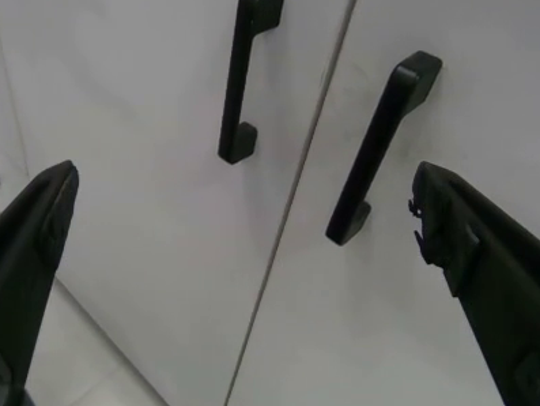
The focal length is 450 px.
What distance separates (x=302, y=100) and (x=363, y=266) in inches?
3.83

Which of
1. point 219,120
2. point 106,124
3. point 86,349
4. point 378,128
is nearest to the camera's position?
point 378,128

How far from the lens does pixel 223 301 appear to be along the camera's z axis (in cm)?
39.1

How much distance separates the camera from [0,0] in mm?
399

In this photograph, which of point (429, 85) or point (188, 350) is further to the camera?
point (188, 350)

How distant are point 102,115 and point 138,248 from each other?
15.1 cm

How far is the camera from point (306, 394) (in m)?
0.36

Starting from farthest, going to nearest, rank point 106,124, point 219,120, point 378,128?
point 106,124, point 219,120, point 378,128

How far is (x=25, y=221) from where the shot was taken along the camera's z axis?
8.6cm

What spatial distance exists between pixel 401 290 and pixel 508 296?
0.16 metres

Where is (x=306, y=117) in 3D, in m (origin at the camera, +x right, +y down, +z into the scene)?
(0.018, -0.044, 0.232)

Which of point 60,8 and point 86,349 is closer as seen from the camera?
point 60,8

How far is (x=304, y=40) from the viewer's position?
211 millimetres

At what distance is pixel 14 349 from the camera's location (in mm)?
76

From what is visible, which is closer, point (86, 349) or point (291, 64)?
point (291, 64)

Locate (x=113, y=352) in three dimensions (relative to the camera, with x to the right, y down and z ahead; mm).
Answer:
(-257, 244, 708)

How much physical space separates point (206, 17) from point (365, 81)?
0.347 feet

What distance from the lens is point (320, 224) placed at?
0.26m

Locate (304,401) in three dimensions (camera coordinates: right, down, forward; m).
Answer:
(0.026, 0.160, 0.370)

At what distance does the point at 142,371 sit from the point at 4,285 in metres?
0.63

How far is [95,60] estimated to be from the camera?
0.34m

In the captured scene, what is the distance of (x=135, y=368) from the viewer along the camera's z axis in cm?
69.5

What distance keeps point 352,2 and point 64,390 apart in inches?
27.69
